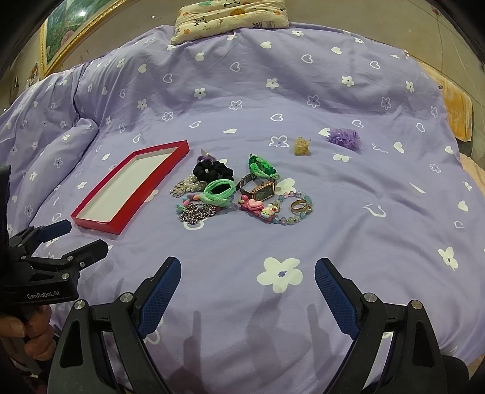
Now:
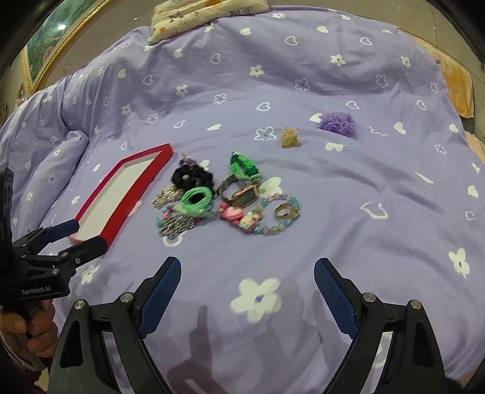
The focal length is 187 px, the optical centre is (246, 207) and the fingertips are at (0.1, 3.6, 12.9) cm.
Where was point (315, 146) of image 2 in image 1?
[324, 156]
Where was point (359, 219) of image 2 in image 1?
[362, 215]
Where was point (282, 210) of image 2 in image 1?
[297, 205]
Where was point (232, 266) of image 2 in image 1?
[254, 247]
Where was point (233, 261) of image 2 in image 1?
[255, 244]
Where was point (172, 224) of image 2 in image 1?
[193, 211]
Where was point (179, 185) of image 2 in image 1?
[201, 177]
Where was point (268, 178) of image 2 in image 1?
[283, 179]
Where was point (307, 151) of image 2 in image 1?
[317, 159]
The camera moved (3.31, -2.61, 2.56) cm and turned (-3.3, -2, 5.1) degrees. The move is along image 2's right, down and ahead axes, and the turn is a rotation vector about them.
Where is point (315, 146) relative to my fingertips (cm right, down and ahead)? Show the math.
Same point in image 1: (324, 156)
Lens distortion: too large to triangulate
Depth by eye ≈ 28.6 cm
Right of the camera ≈ 11.6 cm
Down from the camera ≈ -10.3 cm
Offset = (right, down, depth) - fingertips = (11.6, -10.3, 28.6) - (0.1, 3.6, 12.9) = (11.5, -13.9, 15.7) cm
Is that point where the fingertips would close? no
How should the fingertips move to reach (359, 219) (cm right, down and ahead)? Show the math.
Same point in image 1: (362, 215)
Lens distortion: noticeable, but triangulation still works here
Corrected for the turn = (362, 215) rotated by (3.3, 2, -5.1) degrees = (371, 193)
Parallax in y = 193 - 219 = -26 px
Pixels from centre = 193 - 207 = -14 px
Depth = (focal length × move down - pixels from centre × move ahead) / parallax = (187 × (-2.61) - (-14) × 2.56) / (-26) = (-488.07 - (-35.84)) / (-26) = -452.23 / (-26) = 17.4 cm
Right of the camera ≈ 12.1 cm
Down from the camera ≈ 1.3 cm
Offset = (right, down, depth) - fingertips = (12.1, 1.3, 17.4) - (0.1, 3.6, 12.9) = (12.0, -2.3, 4.5) cm
Is that point where the fingertips would close? no
